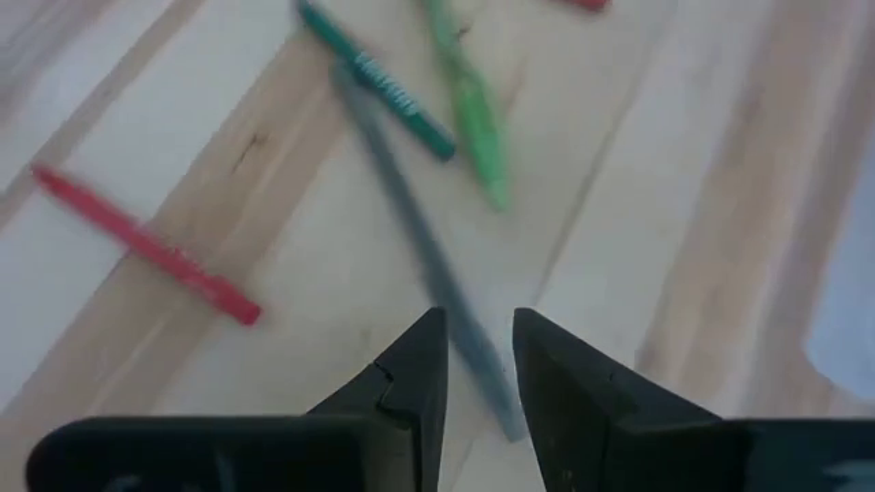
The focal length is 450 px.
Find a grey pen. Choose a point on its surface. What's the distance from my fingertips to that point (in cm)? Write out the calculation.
Where the fingertips would meet: pixel (482, 326), depth ~ 10.9 cm
Grey pen: pixel (475, 347), depth ~ 15.8 cm
Ahead = object depth - fingertip depth = 15.8 - 10.9 = 4.9 cm
Right of the fingertips ~ 0.2 cm
Down from the fingertips ~ 1.6 cm
Total distance = sqrt(ahead**2 + right**2 + down**2) = sqrt(4.9**2 + 0.2**2 + 1.6**2) = 5.2 cm
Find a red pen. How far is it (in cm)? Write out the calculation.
Pixel: (99, 211)
Edge pixels: (33, 166), (257, 317)
Size in the image = sqrt((257 - 33)**2 + (317 - 166)**2) = 270 px
Physical size ~ 9.2 cm
Depth = focal length * physical size / size in the image = 450 * 9.2 / 270 = 15.3 cm
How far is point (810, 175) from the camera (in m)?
0.20
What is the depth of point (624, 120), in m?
0.19
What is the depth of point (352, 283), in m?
0.16
